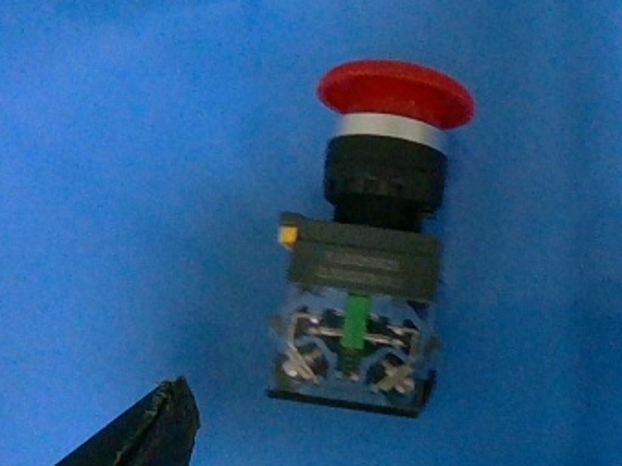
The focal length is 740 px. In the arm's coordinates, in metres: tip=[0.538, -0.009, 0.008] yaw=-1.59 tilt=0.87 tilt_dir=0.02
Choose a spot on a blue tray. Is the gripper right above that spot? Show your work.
Blue tray: at (70, 158)
Where the gripper would land: (459, 434)
Offset right in the picture: about -0.105 m
Offset up in the picture: about 0.071 m
Picture right, in the arm's axes = (cos(yaw), sin(yaw)) = (cos(-1.59), sin(-1.59)) = (-0.019, -1.000)
Picture up, in the arm's axes = (-sin(yaw), cos(yaw)) = (1.000, -0.019)
Move = offset right * picture right + offset up * picture up = -0.105 * (-0.019, -1.000) + 0.071 * (1.000, -0.019) = (0.073, 0.104) m
New position = tip + move = (0.538, -0.009) + (0.073, 0.104) = (0.611, 0.095) m
Length of the move = sqrt(0.073^2 + 0.104^2) = 0.127 m
Lined up (within 0.02 m)? 0.127 >= 0.02, so no
